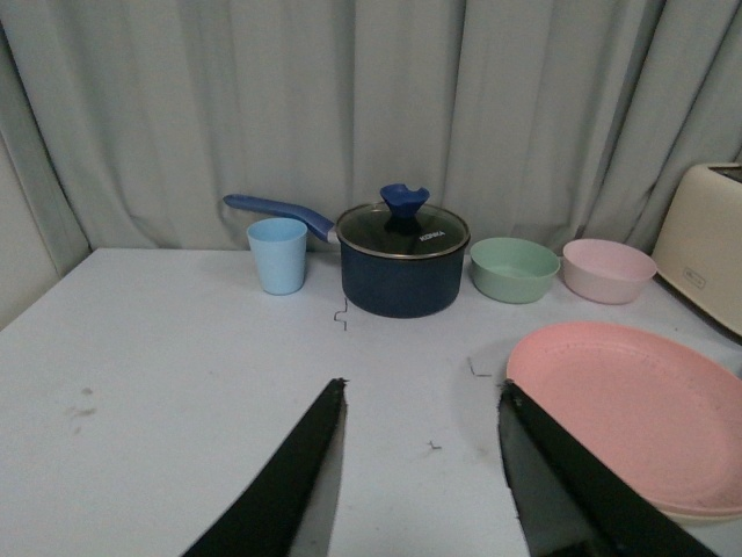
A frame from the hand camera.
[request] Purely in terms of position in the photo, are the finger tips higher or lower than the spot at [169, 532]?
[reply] The finger tips are higher in the photo.
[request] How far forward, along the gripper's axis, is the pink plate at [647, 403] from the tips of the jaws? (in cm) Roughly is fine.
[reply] Approximately 25 cm.
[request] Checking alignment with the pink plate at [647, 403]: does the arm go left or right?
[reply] That's right.
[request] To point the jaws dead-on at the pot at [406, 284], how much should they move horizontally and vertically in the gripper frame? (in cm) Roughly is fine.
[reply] To center the pot at [406, 284] on the tool axis, the gripper moves 3 cm right and 20 cm down.
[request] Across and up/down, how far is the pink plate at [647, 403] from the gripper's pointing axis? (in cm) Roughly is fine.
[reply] It's 26 cm right and 25 cm down in the gripper's frame.
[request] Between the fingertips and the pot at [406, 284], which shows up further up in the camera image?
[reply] In the camera image, the pot at [406, 284] appears further up.
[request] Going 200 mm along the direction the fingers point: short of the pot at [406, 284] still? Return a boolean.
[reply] True
